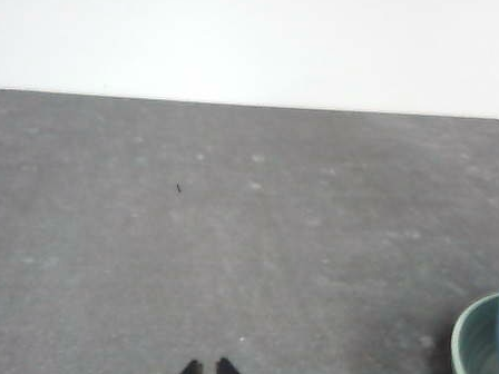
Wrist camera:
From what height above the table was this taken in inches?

It's 8.3 inches up.

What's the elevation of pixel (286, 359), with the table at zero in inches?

It's 0.0 inches up.

